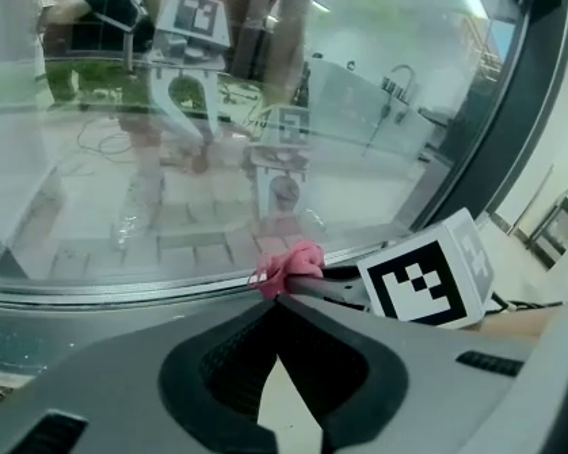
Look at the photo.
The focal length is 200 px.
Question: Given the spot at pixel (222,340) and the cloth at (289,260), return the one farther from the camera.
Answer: cloth at (289,260)

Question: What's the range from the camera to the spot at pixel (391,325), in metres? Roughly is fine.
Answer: 0.07

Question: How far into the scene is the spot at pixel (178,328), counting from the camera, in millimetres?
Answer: 71

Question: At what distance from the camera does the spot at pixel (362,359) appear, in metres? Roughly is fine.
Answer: 0.06

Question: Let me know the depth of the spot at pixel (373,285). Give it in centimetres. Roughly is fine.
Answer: 14

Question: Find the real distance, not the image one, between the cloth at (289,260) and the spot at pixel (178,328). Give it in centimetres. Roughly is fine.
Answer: 18

